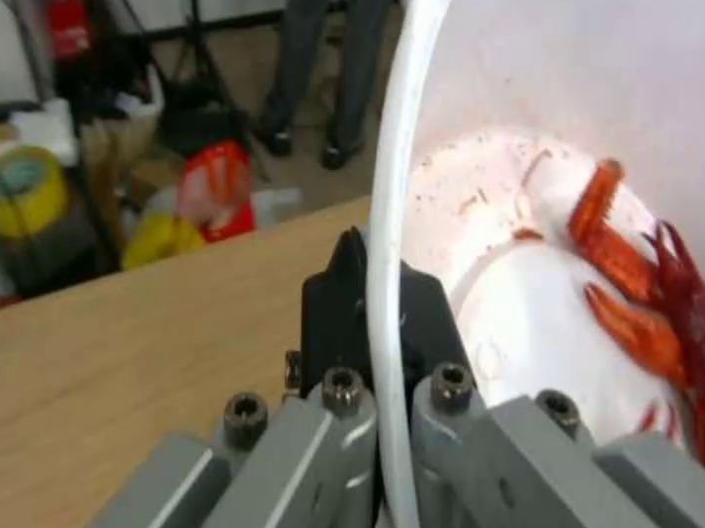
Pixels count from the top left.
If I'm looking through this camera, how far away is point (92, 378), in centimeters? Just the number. 48.1
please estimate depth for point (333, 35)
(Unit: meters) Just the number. 2.559
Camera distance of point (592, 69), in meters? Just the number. 0.212
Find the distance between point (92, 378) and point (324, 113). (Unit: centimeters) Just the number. 185.0
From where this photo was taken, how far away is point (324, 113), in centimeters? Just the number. 222.2
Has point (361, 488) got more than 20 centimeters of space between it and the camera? No
